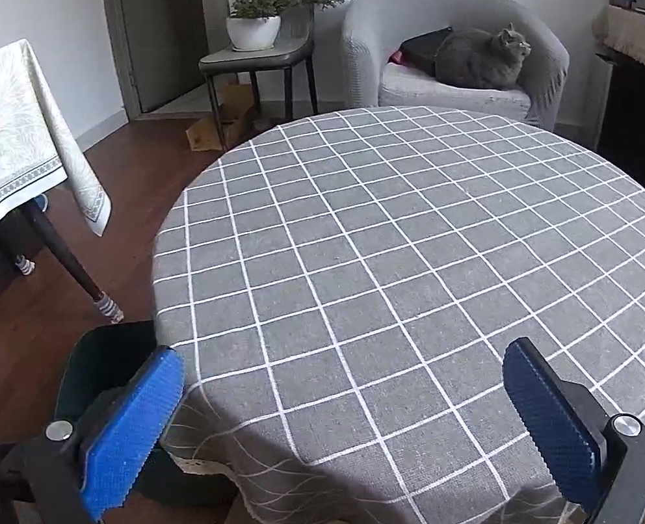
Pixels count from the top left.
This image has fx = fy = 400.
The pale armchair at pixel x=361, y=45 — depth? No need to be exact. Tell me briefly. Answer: Its depth is about 39 in.
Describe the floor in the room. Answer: The floor is a reddish-brown, wood-look surface.
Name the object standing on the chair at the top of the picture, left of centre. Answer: a potted plant
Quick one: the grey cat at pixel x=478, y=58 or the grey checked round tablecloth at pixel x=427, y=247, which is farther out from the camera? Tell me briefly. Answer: The grey cat, I'd say.
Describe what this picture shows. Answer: Two blue-padded gripper fingers reach toward an empty round table with a grey and white checked cloth, while a grey cat rests on an armchair behind it.
